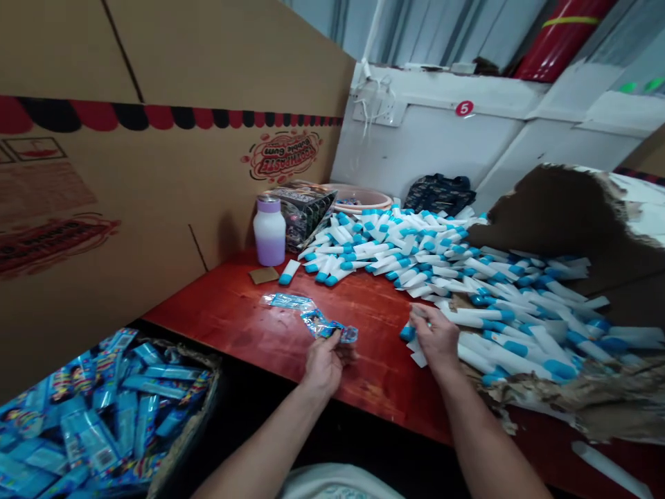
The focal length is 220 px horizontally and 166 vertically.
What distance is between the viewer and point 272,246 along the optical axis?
21.76 inches

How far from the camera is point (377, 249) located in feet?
2.119

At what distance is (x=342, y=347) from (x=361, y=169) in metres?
0.825

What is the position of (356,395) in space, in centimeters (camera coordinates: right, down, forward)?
(4.0, 32.1, 35.9)

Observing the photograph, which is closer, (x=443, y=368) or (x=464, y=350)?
(x=443, y=368)

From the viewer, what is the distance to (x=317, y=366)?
0.331 m

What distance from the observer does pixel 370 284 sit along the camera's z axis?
59.4 centimetres

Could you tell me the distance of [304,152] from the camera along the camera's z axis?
27.30 inches

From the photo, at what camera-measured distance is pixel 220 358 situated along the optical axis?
0.435 metres

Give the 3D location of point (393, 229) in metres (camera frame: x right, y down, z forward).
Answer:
(0.194, -0.087, 0.696)

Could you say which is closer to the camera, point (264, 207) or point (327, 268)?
point (264, 207)

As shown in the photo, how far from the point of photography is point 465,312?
503mm

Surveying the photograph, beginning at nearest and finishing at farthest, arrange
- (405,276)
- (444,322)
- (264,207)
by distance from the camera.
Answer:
(444,322), (264,207), (405,276)

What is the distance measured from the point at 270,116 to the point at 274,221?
0.296 metres

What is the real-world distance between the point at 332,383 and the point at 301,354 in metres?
0.098

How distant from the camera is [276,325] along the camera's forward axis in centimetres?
45.3

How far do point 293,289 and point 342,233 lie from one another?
0.280 metres

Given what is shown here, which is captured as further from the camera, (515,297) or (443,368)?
(515,297)

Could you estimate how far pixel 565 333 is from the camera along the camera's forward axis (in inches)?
16.64

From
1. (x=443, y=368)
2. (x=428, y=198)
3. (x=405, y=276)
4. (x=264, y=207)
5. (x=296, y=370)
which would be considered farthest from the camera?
(x=428, y=198)

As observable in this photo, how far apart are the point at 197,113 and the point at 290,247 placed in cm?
42.3

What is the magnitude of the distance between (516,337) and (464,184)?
0.648 m

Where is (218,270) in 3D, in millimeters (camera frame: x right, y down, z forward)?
(-294, 70, 571)
